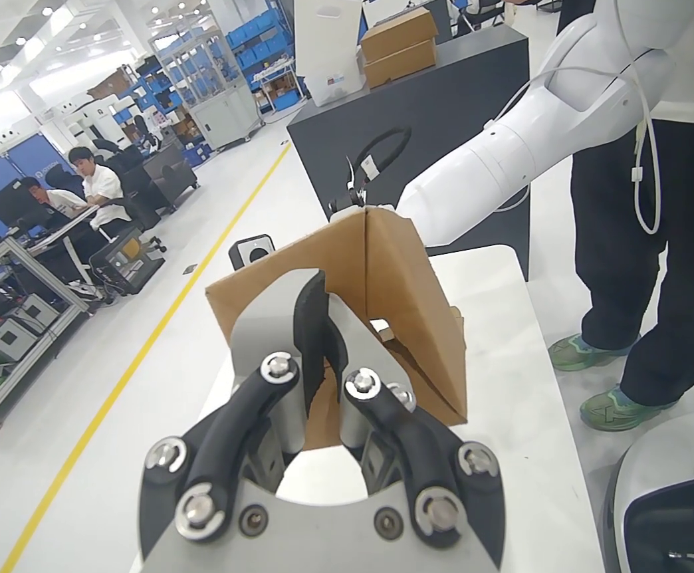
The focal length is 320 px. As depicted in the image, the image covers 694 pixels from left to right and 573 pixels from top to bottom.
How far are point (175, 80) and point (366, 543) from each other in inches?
269.14

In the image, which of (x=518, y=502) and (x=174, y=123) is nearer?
(x=518, y=502)

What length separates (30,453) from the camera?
1.636m

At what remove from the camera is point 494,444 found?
0.389 metres

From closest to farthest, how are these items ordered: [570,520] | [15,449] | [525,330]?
[570,520]
[525,330]
[15,449]

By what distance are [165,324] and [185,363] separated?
1.885 ft

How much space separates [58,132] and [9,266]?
404.5 centimetres

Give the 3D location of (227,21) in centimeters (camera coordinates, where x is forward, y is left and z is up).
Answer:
(551.0, 214.7, 478.5)

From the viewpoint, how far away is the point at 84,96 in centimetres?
506.2

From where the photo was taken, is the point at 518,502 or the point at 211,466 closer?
the point at 211,466

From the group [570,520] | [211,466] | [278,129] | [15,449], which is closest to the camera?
[211,466]

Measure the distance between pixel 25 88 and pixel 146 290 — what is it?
563.9 cm

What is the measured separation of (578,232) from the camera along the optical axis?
762 mm

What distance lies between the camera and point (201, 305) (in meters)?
2.154

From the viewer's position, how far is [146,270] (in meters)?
2.831

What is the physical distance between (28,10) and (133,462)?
7402 mm

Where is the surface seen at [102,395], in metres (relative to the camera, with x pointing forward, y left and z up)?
(1.806, 1.539, -0.686)

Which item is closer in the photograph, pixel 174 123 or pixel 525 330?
pixel 525 330

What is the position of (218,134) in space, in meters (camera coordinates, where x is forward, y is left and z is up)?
(5.440, 2.250, 2.671)

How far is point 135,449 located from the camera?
1.414 m

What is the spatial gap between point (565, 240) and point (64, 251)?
3.617 meters

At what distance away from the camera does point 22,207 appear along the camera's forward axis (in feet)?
7.226

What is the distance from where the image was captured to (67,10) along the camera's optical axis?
4.774m
